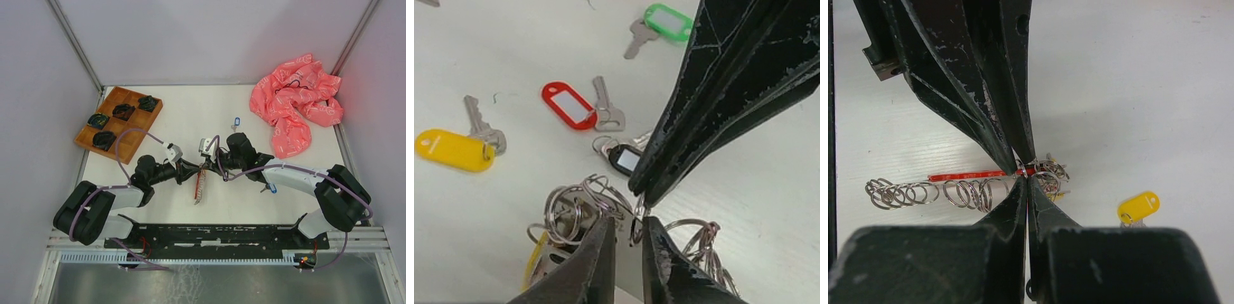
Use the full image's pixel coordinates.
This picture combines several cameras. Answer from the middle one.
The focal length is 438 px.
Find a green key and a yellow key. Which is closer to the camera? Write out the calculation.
Green key: at (664, 21), depth ≈ 37.1 cm
Yellow key: at (453, 150), depth ≈ 26.5 cm
Comparison: 26.5 < 37.1
Answer: yellow key
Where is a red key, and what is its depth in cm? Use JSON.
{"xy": [566, 105], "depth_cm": 30.6}
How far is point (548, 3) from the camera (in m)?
0.366
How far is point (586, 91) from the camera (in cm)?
32.1
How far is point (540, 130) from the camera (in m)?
0.292
